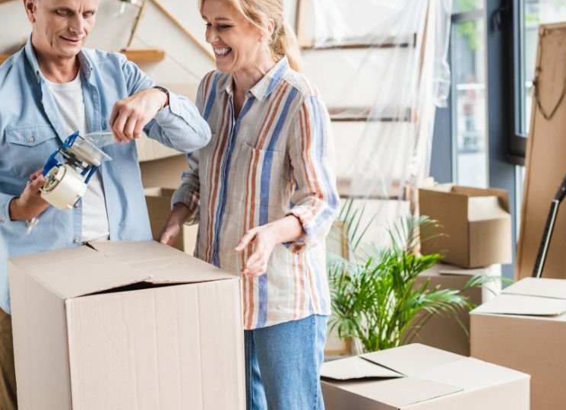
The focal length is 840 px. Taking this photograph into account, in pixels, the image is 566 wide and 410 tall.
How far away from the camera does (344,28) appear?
390cm

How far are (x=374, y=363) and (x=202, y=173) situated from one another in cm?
66

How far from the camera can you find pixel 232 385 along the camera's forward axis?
1.25m

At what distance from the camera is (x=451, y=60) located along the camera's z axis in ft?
13.8

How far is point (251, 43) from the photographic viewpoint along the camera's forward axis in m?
1.58

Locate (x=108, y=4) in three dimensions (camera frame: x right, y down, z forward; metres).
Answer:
(-0.81, -0.93, 3.90)

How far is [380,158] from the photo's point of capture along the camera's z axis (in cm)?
367

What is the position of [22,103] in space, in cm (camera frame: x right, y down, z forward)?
(-48, -19, 155)

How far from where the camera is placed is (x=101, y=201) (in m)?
1.58

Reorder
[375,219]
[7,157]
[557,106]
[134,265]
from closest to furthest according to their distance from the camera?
[134,265] → [7,157] → [557,106] → [375,219]

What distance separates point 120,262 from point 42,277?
124mm

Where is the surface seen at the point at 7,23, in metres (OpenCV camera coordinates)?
(-1.25, -0.82, 3.81)

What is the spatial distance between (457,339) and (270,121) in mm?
1674

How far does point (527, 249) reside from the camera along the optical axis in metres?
3.07

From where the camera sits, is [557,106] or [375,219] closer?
[557,106]

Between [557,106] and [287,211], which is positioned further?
[557,106]

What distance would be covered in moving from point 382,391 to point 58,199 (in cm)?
84

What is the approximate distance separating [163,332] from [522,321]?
4.15 ft

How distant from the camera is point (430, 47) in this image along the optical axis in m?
3.66

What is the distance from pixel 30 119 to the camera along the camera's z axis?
1535mm

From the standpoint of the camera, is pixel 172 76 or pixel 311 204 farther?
pixel 172 76

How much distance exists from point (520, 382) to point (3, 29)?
289 cm

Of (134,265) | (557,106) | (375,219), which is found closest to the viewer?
(134,265)
